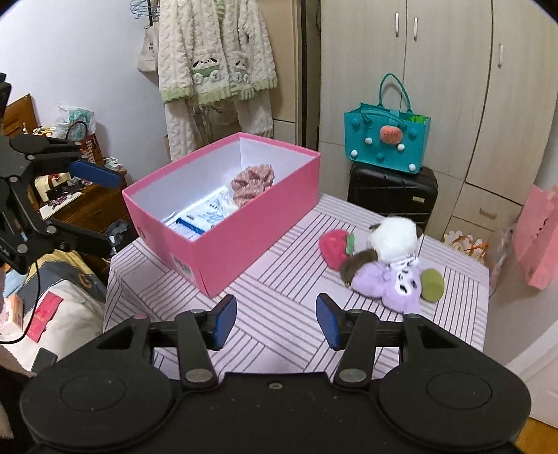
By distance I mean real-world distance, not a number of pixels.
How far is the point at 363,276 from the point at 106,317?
40.9 cm

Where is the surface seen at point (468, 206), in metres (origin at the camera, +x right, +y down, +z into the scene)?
(0.881, -0.164, 0.936)

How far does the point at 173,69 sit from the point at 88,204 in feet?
2.217

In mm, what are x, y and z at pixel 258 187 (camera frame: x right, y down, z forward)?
(-29, -98, 454)

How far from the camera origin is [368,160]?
35.27 inches

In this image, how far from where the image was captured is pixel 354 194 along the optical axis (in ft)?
3.169

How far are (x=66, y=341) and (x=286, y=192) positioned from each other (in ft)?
2.228

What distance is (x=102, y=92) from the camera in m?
1.004

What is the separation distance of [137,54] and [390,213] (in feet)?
5.129

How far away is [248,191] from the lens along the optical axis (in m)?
0.440

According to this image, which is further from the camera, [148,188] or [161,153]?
[161,153]

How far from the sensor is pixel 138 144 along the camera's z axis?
1.359m

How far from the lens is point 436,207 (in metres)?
1.036

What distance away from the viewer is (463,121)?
2.416 feet

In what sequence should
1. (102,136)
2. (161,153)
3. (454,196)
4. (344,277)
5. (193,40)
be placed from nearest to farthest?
(344,277)
(193,40)
(454,196)
(102,136)
(161,153)

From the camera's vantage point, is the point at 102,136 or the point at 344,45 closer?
the point at 344,45

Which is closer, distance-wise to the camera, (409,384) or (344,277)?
(409,384)

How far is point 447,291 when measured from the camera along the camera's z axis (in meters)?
0.340

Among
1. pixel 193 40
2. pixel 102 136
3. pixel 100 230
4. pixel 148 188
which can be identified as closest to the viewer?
pixel 148 188

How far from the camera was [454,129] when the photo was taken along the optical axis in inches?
30.71

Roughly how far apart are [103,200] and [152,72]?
33.12 inches

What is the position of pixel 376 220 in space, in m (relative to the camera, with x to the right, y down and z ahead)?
(0.193, -0.043, 0.467)

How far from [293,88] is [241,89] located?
283mm
